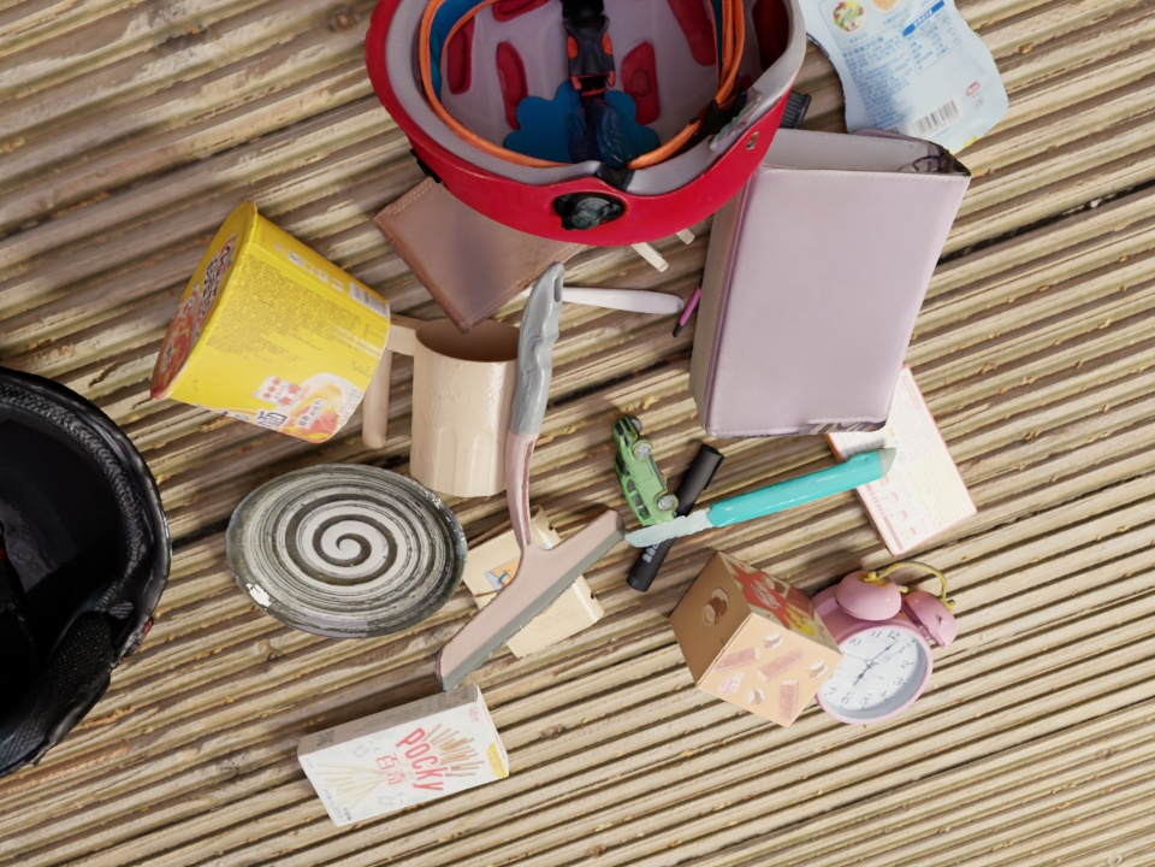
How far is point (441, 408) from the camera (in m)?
0.73
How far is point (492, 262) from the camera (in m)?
0.72
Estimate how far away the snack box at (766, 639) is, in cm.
88.4
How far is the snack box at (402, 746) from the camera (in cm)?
91.8
